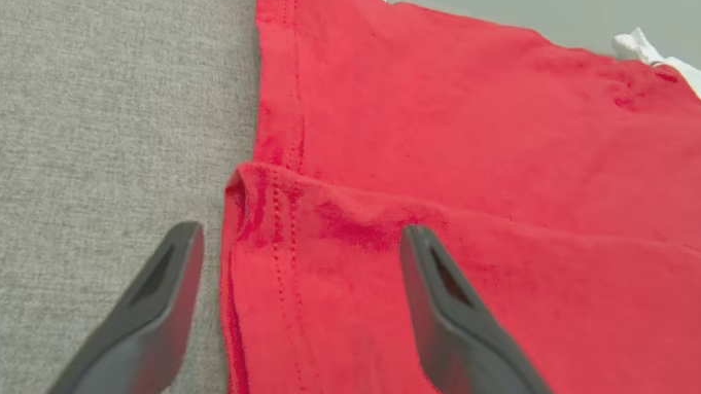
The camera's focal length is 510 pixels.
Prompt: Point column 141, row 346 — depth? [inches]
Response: 2.7 in

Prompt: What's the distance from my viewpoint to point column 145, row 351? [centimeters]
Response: 7.0 cm

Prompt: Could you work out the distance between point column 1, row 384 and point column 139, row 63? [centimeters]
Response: 11.9 cm

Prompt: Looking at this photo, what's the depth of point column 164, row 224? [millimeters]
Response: 138 mm

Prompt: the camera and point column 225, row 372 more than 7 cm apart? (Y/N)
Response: Y

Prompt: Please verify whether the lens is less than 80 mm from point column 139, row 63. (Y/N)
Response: N

